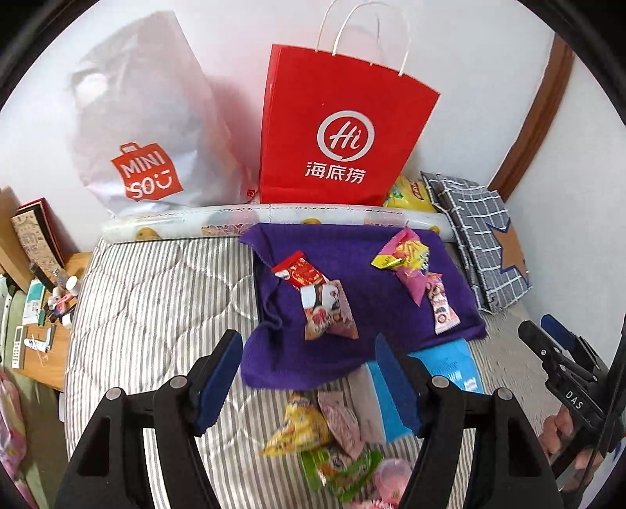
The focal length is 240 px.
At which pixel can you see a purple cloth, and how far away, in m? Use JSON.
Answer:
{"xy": [364, 266], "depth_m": 0.362}

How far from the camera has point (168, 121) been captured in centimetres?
19.7

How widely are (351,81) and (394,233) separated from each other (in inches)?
10.12

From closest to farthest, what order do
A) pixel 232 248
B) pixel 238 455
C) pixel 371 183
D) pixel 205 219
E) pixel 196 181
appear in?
pixel 238 455 < pixel 196 181 < pixel 205 219 < pixel 232 248 < pixel 371 183

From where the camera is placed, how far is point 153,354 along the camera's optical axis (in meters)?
0.23

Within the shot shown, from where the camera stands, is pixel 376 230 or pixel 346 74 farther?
pixel 376 230

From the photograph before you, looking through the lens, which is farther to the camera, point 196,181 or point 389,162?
point 389,162

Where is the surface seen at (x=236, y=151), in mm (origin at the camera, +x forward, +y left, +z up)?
(342, 118, 194)

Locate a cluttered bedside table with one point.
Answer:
[39,313]

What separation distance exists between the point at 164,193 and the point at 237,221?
116 mm

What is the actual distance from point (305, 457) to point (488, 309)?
394mm

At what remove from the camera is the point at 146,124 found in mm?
186

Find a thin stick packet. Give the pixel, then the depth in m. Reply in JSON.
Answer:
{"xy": [442, 309], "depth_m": 0.315}

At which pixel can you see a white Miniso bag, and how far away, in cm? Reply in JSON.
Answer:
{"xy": [145, 129], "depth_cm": 19.1}

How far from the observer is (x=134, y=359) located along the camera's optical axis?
0.22 metres

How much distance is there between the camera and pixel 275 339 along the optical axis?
10.01 inches

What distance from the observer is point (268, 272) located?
30.7 centimetres

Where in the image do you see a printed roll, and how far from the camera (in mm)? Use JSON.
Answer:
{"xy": [313, 215], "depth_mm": 349}

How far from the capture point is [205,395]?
0.07 meters

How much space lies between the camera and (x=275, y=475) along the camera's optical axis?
180mm

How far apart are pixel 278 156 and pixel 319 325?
242 millimetres

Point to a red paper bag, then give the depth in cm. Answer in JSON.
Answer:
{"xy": [344, 137], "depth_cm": 30.4}

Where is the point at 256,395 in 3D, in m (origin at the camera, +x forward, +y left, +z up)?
(0.233, 0.058, -0.134)
